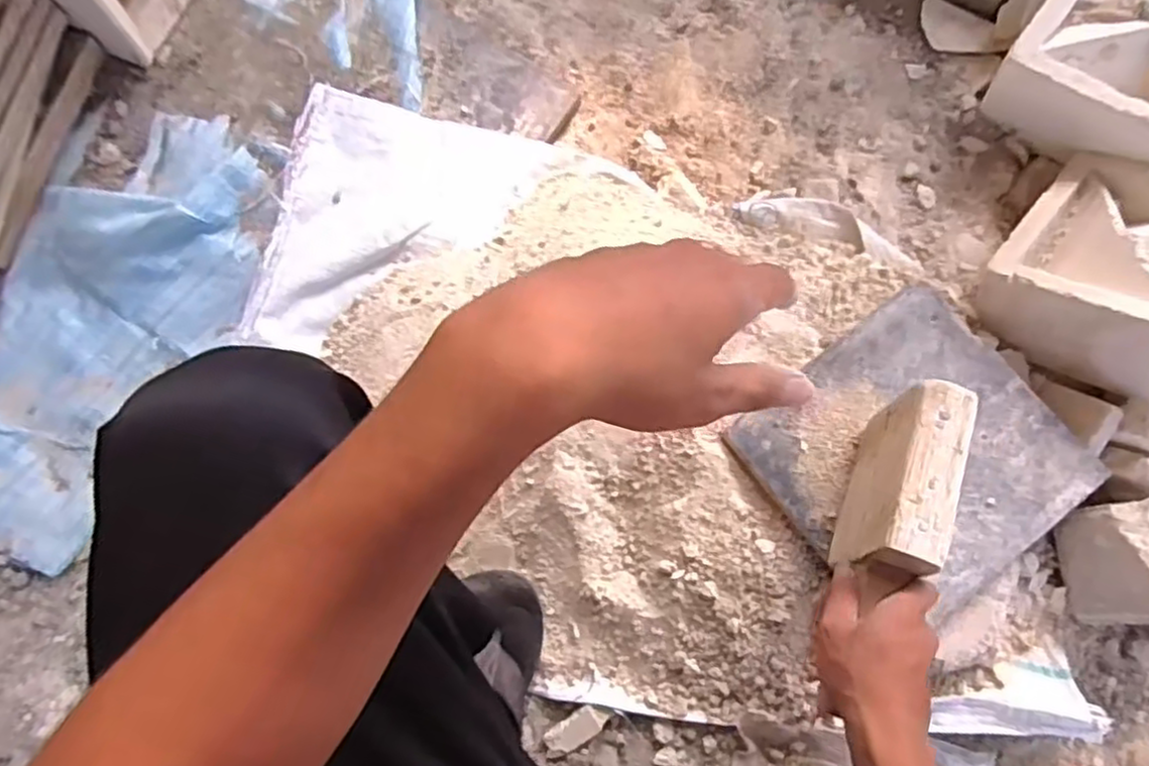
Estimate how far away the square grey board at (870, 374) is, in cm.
64.7
